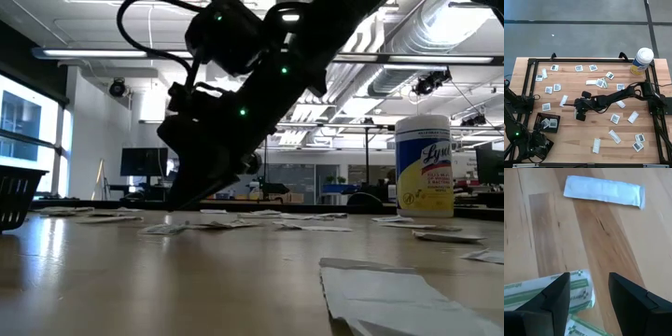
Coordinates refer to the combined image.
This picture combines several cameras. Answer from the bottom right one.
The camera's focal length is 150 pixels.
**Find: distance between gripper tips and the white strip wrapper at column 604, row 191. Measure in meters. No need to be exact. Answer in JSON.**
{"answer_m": 0.10}

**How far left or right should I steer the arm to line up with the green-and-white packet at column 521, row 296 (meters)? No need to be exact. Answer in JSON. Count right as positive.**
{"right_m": -0.06}

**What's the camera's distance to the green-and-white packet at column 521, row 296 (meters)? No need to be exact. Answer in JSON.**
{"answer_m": 0.12}

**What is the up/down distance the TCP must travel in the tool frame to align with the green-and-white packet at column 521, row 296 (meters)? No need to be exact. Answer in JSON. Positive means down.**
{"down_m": 0.02}

